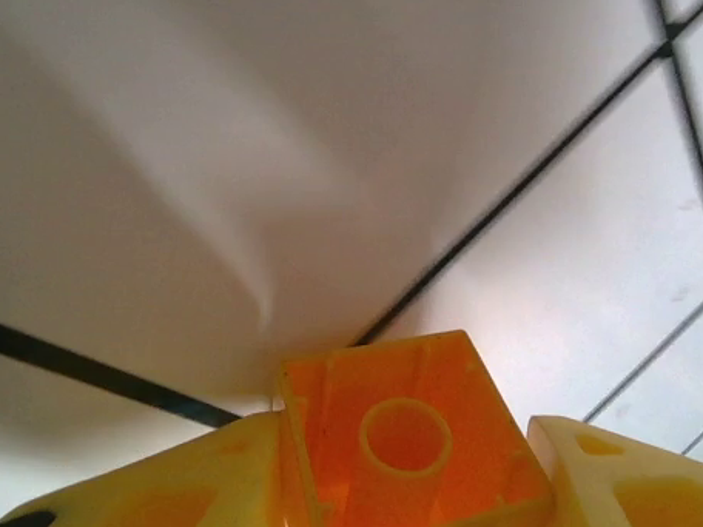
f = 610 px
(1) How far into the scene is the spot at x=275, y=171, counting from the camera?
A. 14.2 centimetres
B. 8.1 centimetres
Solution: B.
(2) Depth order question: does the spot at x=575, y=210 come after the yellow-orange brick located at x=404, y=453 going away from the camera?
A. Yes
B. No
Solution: A.
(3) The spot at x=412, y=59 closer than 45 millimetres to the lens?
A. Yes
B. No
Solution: B.
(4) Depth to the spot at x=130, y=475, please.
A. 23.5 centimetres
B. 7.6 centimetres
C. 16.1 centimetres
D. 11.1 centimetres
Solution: B.
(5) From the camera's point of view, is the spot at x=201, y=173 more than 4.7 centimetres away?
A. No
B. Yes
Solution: B.
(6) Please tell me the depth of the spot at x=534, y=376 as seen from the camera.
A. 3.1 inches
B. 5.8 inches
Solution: B.
